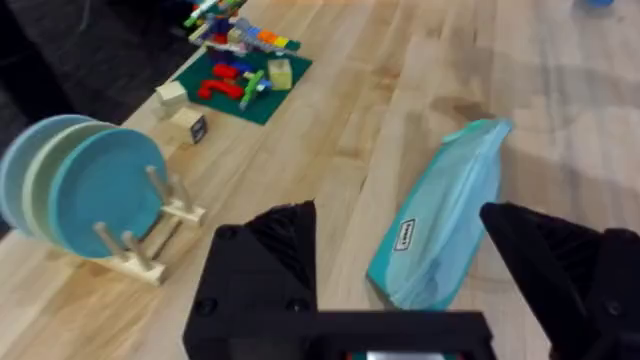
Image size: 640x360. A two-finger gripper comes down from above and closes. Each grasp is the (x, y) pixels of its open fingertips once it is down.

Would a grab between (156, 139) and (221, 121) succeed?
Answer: Yes

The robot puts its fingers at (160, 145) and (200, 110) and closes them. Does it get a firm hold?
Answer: Yes

